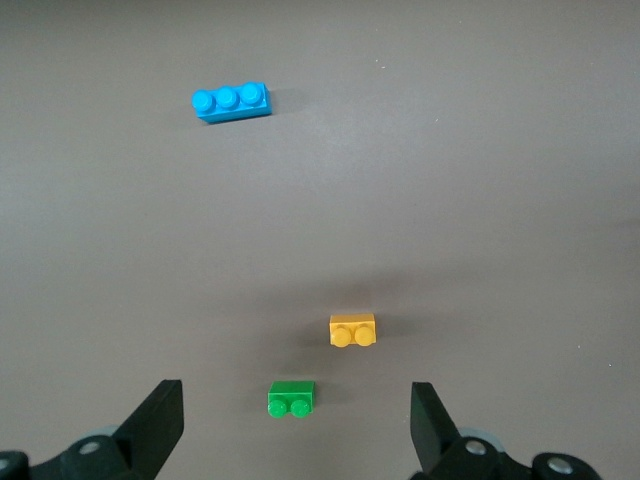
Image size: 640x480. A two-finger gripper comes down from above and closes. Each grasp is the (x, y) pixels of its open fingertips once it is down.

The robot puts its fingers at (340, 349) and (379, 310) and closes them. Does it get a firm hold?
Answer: Yes

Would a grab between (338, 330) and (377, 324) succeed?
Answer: No

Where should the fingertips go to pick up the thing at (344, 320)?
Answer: [[326, 341], [381, 318]]

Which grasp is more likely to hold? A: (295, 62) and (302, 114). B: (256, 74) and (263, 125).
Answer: B

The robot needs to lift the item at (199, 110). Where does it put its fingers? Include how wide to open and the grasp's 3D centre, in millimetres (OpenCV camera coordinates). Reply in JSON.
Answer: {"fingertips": [[231, 83], [237, 124]], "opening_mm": 54, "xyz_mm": [-117, -187, 513]}

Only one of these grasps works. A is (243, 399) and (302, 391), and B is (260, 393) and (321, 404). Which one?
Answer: B

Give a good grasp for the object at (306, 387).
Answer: [[261, 400], [322, 394]]

